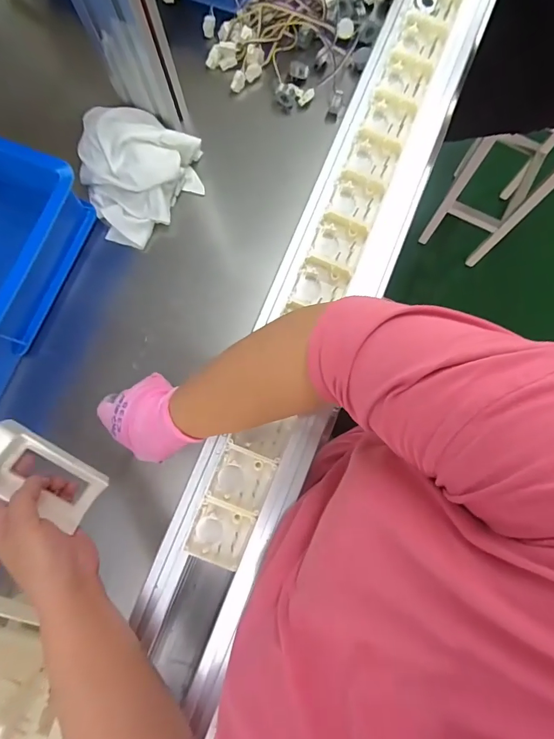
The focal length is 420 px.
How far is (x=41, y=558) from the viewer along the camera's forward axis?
305 mm

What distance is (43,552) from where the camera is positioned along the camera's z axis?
306 millimetres

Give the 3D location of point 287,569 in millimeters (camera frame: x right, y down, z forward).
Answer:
(8, 148, 310)

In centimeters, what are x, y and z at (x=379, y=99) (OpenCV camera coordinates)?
(10.9, -28.8, 44.5)

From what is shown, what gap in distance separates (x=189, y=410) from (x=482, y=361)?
256mm

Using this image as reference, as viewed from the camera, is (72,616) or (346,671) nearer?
(346,671)

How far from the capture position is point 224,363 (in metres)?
0.37

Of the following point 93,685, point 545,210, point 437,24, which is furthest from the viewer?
point 545,210

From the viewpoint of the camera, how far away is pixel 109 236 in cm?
57.2

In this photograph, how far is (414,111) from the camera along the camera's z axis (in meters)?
0.45

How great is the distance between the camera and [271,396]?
1.248 feet

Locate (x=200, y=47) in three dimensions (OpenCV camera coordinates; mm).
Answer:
(-115, -486, 632)

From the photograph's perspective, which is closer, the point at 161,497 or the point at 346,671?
the point at 346,671

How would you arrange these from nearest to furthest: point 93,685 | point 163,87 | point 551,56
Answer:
point 93,685, point 163,87, point 551,56

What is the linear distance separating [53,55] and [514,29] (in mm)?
826

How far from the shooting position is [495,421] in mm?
174

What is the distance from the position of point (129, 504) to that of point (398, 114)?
55.8 cm

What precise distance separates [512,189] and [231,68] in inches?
44.13

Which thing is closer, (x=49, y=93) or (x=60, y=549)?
(x=60, y=549)

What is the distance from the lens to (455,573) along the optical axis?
0.576 ft

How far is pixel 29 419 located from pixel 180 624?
328 millimetres

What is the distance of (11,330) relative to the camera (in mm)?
490

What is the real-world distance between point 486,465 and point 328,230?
0.31m
